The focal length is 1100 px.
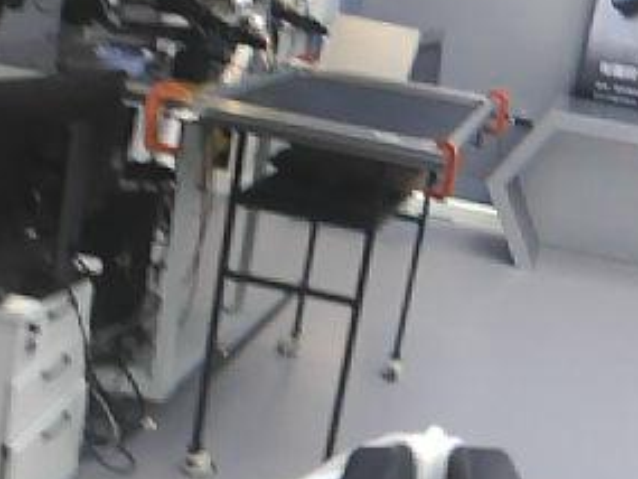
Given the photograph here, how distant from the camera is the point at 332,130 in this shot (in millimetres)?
2402

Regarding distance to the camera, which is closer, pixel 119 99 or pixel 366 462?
pixel 366 462

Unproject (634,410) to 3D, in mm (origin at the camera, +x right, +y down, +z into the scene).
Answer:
(1059, 577, 3647)

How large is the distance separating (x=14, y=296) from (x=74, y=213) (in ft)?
0.692

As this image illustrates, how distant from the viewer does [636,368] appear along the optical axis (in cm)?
401.9

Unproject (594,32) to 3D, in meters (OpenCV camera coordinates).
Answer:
(1.222, -0.922, 4.830)

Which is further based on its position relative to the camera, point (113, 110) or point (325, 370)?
point (325, 370)

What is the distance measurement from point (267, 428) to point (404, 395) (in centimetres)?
58.7

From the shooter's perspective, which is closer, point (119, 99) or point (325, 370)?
point (119, 99)

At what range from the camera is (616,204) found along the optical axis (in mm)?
4990

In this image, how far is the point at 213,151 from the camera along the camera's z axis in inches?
110.80

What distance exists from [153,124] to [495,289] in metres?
2.380

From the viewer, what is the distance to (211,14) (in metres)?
2.629

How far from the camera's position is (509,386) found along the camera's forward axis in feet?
12.094

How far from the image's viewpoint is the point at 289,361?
11.450 feet

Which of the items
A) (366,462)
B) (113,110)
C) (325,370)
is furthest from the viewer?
(325,370)

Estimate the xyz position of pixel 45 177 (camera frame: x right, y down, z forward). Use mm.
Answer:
(-536, -122, 2250)

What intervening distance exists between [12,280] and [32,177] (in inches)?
8.13

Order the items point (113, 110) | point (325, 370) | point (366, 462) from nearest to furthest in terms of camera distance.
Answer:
point (366, 462)
point (113, 110)
point (325, 370)

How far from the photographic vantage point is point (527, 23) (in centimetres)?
484.4

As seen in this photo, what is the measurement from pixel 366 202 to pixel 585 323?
2.037m

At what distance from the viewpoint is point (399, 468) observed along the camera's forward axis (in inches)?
4.34

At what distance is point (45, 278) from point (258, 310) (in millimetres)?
1499
